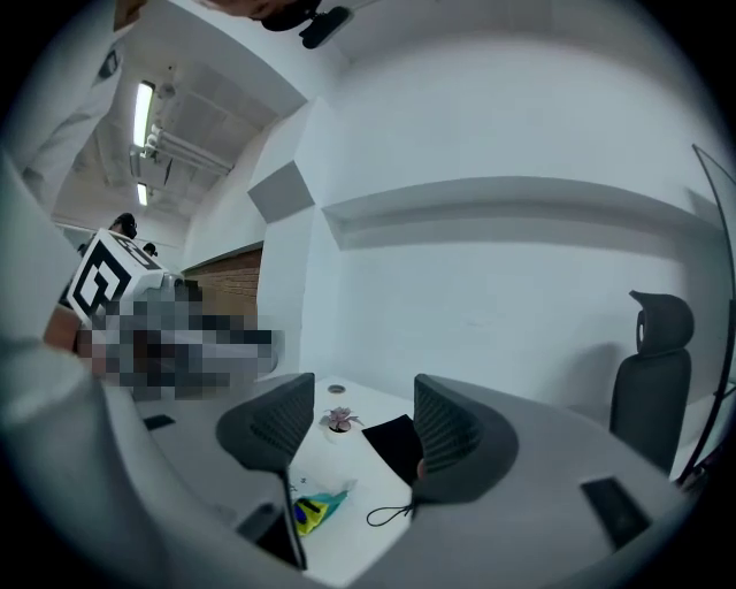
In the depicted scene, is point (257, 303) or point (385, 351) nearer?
point (385, 351)

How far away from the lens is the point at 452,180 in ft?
1.473

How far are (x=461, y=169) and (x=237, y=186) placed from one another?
7.239ft

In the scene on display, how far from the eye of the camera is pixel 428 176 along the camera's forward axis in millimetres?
485

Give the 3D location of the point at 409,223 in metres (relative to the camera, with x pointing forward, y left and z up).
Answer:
(0.670, -0.178, 0.269)

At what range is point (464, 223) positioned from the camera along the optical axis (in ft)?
1.866

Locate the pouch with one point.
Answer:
[312,509]

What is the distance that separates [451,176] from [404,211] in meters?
0.255

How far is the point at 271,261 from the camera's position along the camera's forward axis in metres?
0.801

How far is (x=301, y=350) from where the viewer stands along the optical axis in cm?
64.2

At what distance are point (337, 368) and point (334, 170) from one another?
911 mm

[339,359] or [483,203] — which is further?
[339,359]

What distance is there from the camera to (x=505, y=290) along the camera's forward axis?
1.593 feet

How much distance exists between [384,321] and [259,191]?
0.872m

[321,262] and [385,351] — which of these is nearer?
[385,351]

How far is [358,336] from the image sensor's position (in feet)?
2.382

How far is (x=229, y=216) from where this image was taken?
147.0 cm

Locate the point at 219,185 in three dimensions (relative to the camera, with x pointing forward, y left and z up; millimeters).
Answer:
(2140, 2478, 1755)
